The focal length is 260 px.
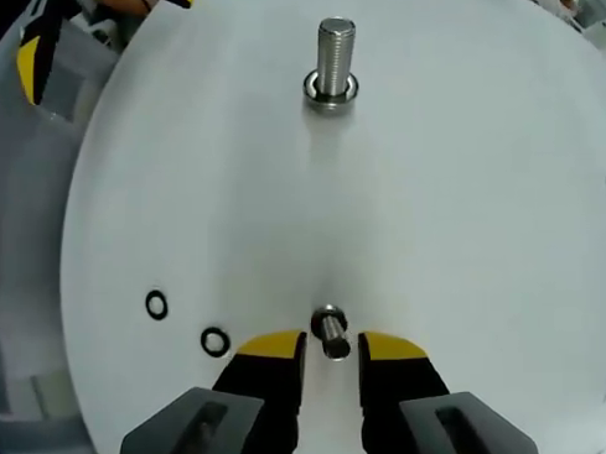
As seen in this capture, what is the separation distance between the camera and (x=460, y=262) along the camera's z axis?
140mm

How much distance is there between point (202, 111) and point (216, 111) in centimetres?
1.2

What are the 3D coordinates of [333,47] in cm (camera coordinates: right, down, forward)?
(1.4, -9.2, 11.1)

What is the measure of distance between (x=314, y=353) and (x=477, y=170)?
0.526ft

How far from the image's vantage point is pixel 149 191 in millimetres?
160

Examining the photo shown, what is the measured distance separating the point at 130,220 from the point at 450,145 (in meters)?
0.229

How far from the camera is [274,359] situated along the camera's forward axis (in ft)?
0.275

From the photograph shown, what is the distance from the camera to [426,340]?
132mm

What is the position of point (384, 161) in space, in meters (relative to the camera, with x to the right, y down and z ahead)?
(0.051, -0.041, 0.155)

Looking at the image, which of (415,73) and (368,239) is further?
(415,73)

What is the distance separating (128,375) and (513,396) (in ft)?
0.916

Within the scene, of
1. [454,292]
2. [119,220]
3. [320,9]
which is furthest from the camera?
[320,9]

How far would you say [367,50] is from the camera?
0.177 metres

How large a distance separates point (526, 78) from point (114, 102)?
1.388ft

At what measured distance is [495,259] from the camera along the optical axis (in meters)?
0.139

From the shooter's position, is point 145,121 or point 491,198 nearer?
point 491,198

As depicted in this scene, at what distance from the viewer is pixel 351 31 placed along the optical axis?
101mm

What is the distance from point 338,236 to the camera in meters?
0.147

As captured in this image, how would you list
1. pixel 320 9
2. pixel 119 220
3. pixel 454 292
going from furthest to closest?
pixel 320 9 → pixel 119 220 → pixel 454 292

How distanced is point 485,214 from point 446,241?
0.038 meters

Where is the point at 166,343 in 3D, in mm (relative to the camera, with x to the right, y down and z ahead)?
(-87, 73, 139)

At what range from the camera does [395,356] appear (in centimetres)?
8.0
